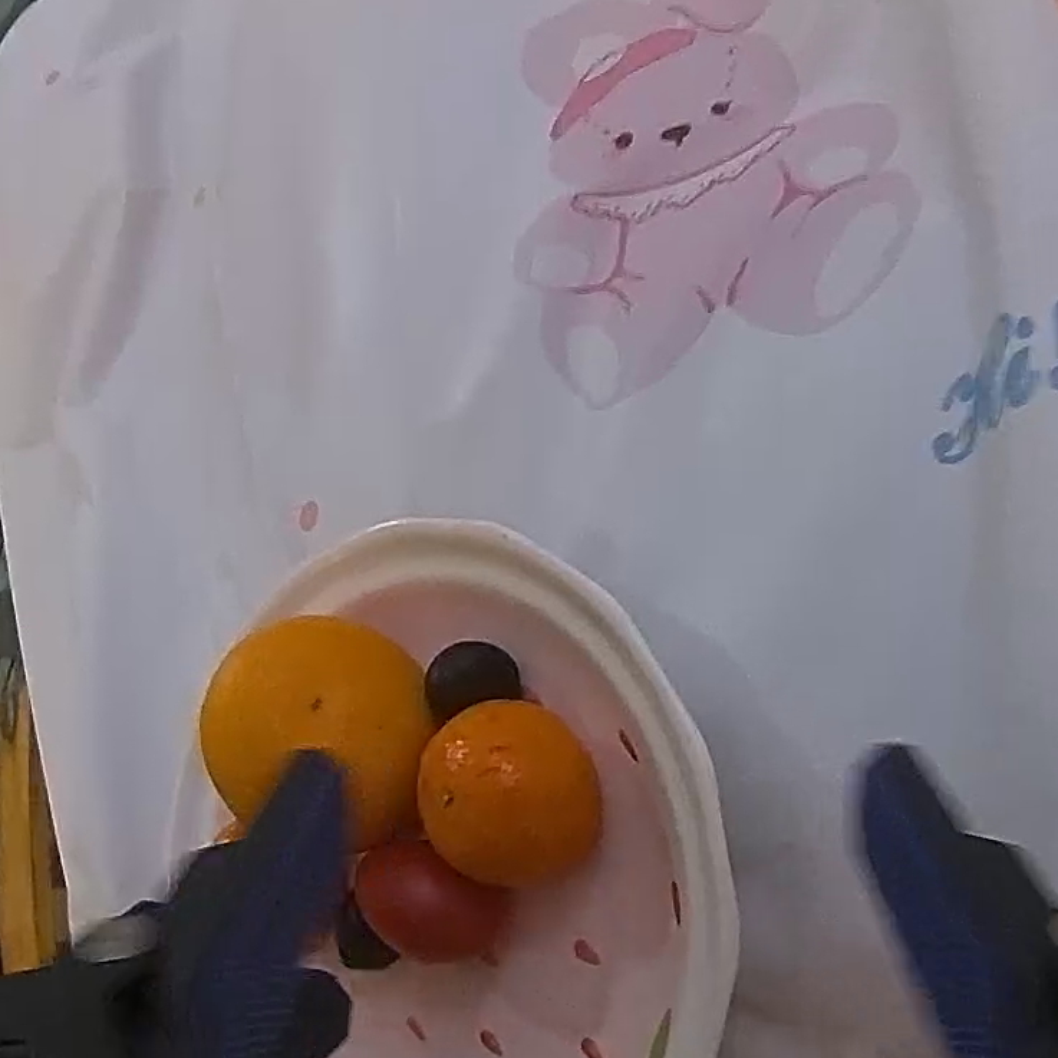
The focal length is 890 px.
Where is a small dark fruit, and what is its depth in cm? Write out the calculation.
Position in the image: (465, 676)
Endpoints: (426, 691), (514, 661)
Size in the image = √((514 - 426)² + (691 - 661)²) = 93 px
Physical size ≈ 2.3 cm
Depth = focal length · physical size / size in the image = 890 · 2.3 / 93 = 22.0 cm
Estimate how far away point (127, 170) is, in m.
0.358
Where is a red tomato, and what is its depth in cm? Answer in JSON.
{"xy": [441, 916], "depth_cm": 19.4}
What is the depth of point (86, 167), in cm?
35.8
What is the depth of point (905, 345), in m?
0.176
